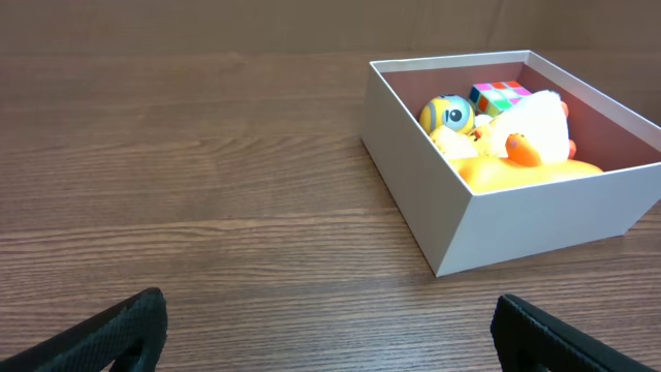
Estimate how far from the lens the surface at 553,67 is.
~34.0 cm
Guess how far the surface at 180,44 is from the lens.
~54.4 cm
Verify: the surface at 498,63 has smaller depth from the camera than the surface at 590,227.
no
Which object, the surface at 484,42 or the surface at 285,212, has more distance to the camera?
the surface at 484,42
Find the depth of the surface at 395,123.
~29.0 cm
Can you measure the surface at 395,123 to the surface at 180,44?
~43.3 cm
